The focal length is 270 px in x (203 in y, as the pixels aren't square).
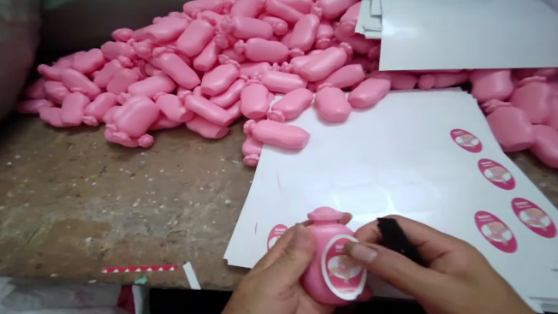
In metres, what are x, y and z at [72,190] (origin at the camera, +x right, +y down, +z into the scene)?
(-0.297, 0.064, 0.361)

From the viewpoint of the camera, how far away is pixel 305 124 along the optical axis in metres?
0.375

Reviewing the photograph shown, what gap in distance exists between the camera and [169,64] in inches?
16.27

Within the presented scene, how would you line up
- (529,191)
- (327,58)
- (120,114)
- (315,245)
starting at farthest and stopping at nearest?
(327,58)
(120,114)
(529,191)
(315,245)

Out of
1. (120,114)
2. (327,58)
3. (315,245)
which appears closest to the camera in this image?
(315,245)

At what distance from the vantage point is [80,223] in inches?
12.65

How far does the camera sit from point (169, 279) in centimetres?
26.1

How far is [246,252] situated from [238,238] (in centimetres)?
2.1

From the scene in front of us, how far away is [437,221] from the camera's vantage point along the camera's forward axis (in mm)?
261

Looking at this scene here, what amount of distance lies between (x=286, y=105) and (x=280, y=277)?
0.284 metres

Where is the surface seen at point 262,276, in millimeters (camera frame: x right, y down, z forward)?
(-11, 104, 168)

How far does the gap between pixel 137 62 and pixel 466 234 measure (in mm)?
596

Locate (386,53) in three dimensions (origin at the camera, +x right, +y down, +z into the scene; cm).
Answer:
(14.6, -18.5, 39.1)

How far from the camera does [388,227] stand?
6.42 inches

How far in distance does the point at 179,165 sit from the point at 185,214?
9.9 cm

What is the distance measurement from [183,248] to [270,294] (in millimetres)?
165

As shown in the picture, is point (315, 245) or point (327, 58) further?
point (327, 58)

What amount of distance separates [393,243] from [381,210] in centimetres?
11.5

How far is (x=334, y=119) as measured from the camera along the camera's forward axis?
0.361m

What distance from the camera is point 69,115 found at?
43.3 cm

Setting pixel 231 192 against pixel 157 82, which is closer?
pixel 231 192

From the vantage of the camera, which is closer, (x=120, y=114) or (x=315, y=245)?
(x=315, y=245)

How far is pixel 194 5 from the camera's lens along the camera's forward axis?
483 mm
